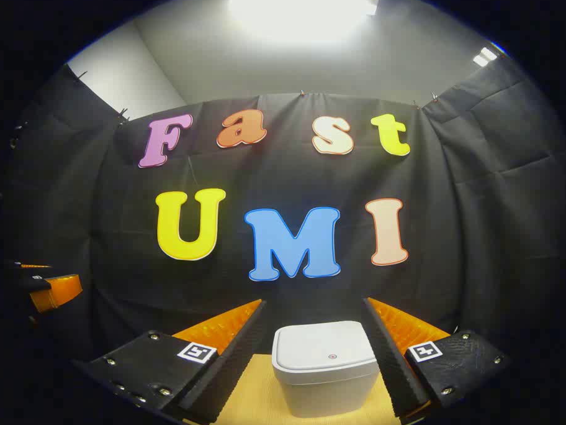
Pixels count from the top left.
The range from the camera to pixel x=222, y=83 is 83.6 centimetres.
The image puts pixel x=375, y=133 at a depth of 86.9 centimetres.
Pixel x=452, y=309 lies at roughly 55.5 centimetres from the camera.
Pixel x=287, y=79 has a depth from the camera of 91.5 centimetres.
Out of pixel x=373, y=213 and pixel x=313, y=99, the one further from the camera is pixel x=313, y=99.
